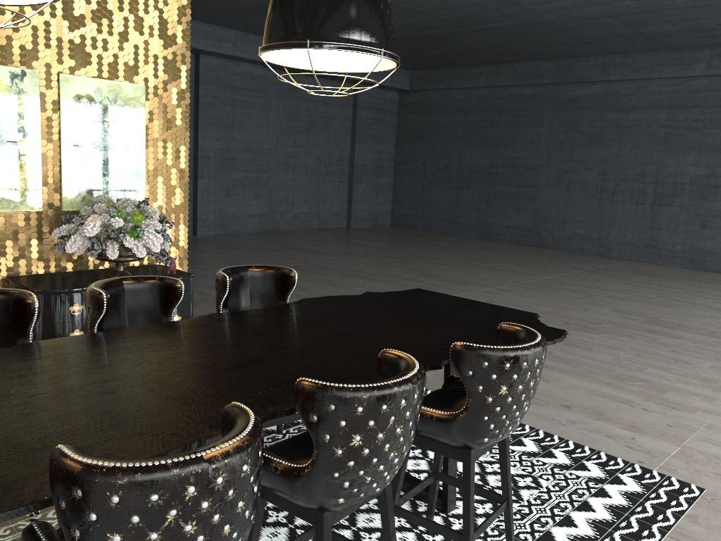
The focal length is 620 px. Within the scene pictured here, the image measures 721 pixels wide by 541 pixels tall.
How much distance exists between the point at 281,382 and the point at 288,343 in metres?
0.50

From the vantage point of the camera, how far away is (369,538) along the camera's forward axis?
9.63 feet

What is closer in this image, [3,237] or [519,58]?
[3,237]

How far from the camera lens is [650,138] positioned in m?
13.1

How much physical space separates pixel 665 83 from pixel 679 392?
31.5 ft

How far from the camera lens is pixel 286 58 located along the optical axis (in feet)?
9.55

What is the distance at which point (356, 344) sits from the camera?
112 inches

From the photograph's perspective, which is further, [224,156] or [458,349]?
[224,156]

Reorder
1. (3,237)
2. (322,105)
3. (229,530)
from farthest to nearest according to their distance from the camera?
1. (322,105)
2. (3,237)
3. (229,530)

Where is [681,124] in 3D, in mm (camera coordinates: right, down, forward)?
(6494, -2830, 12643)

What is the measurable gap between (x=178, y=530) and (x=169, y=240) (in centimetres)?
419

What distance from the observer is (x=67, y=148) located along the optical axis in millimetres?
4997

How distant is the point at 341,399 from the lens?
71.3 inches

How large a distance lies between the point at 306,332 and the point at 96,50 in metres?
3.47

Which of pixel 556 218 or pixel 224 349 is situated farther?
pixel 556 218

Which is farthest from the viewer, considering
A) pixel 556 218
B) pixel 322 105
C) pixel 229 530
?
pixel 322 105

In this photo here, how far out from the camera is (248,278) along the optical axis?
3.72 m

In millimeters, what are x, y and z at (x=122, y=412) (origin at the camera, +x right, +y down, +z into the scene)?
(-751, 468, 1973)

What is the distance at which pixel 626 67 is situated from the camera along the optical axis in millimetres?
13134

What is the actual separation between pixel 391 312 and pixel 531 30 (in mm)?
9634

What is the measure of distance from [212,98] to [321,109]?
332cm

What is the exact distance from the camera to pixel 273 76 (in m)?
14.6

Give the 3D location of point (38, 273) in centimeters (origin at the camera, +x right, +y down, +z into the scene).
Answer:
(-259, 8, 502)
